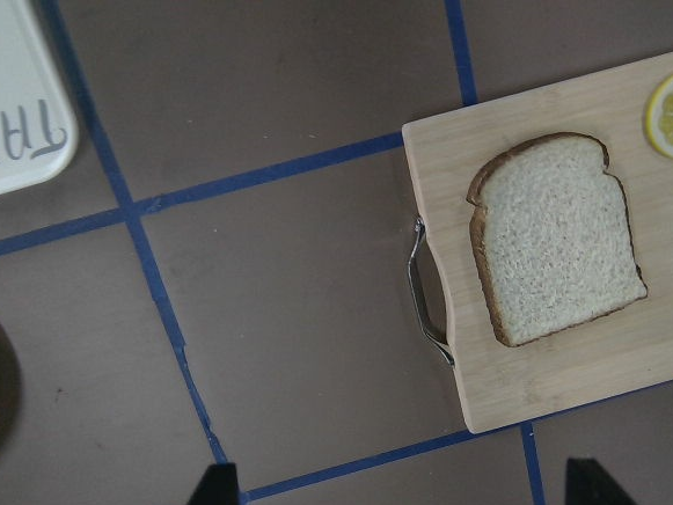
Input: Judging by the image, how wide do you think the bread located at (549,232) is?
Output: 4.2 inches
